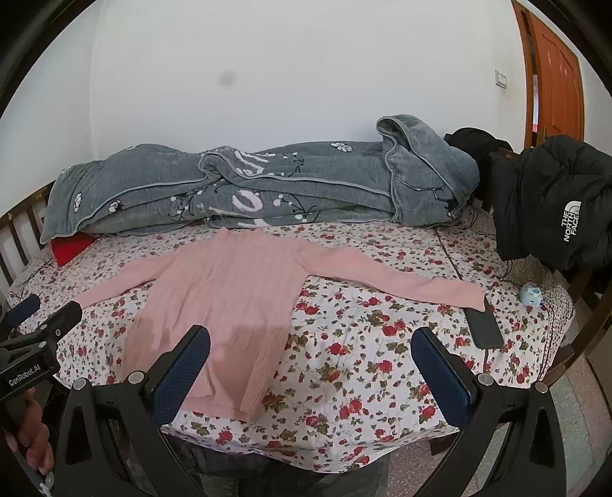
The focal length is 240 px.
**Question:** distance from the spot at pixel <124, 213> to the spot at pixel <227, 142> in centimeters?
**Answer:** That's roughly 52.9 centimeters.

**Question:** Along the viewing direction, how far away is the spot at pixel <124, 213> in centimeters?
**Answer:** The depth is 63.6 centimeters.

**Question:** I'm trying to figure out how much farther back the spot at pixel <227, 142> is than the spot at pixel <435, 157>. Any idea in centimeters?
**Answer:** Around 28.1 centimeters, I think.

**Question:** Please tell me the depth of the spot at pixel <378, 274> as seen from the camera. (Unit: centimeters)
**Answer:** Estimated at 48.2 centimeters.

